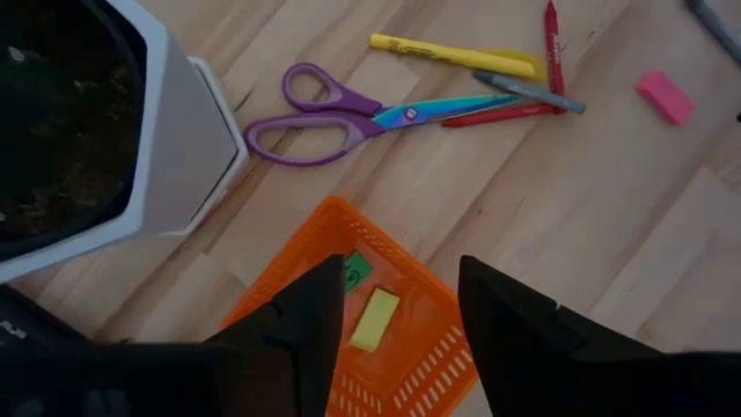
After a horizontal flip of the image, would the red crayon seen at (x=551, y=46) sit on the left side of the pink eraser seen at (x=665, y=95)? No
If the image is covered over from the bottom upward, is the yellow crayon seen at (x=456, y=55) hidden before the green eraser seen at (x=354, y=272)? No
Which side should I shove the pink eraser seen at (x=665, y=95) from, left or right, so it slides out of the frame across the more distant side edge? Right
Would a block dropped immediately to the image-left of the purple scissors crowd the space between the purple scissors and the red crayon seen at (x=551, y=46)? No
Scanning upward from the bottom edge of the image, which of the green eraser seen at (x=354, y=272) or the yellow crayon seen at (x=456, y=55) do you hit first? The green eraser
